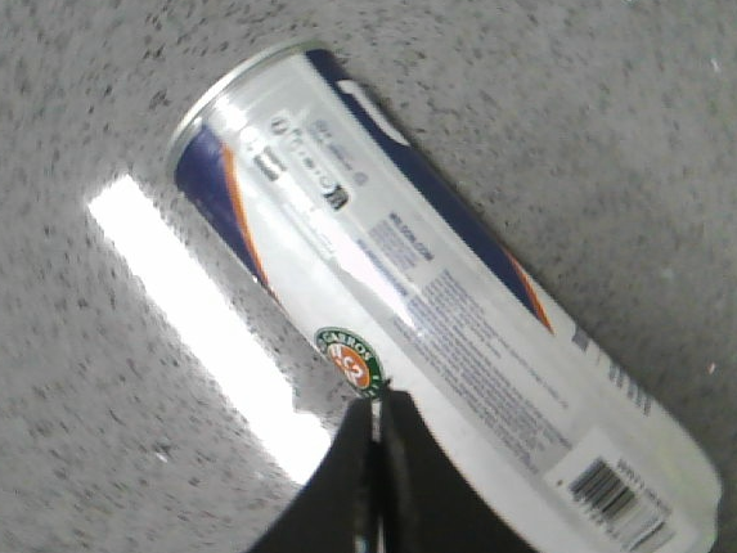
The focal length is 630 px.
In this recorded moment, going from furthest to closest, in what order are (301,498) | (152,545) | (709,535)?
1. (152,545)
2. (709,535)
3. (301,498)

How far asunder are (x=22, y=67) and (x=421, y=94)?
17.2 cm

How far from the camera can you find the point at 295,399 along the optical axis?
0.262 metres

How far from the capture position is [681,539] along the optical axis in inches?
7.53

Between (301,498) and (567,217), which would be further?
(567,217)

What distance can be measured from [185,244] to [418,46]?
130mm

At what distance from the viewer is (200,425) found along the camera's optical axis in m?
0.263

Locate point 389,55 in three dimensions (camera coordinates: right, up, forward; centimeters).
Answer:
(0.9, 9.5, 27.2)

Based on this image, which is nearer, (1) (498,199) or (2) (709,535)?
(2) (709,535)

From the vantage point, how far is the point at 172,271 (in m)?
0.267

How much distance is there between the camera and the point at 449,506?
77 millimetres

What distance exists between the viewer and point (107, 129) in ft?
0.892

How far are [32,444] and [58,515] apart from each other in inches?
1.20

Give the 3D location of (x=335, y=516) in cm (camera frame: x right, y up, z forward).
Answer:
(-0.4, -2.8, 7.6)

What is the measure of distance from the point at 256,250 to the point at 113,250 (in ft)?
0.333

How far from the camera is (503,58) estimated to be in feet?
0.889

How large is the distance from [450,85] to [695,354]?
150 mm

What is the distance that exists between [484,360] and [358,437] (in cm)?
10.2

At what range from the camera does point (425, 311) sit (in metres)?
0.191

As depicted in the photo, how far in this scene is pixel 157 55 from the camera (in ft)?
0.898

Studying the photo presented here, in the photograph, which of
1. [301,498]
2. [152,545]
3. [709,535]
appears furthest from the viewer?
[152,545]

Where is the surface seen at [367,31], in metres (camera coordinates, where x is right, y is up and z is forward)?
(-0.001, 0.106, 0.273)
